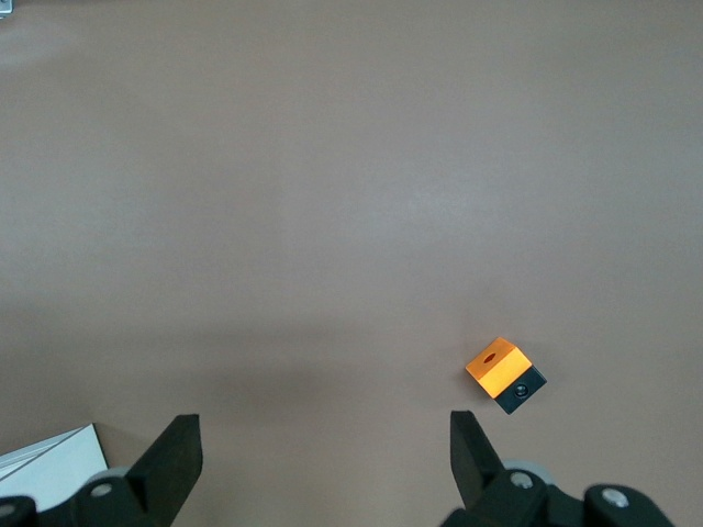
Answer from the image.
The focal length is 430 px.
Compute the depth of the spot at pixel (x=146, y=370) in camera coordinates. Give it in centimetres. 65.8 centimetres
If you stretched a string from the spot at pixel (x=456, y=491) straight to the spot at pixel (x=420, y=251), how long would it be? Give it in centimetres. 37.8 centimetres
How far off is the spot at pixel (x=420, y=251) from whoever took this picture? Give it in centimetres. 64.8 centimetres
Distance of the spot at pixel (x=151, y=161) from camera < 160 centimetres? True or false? true
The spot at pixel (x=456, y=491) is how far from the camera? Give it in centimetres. 65.9 centimetres
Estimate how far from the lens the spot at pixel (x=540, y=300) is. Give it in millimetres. 647 millimetres
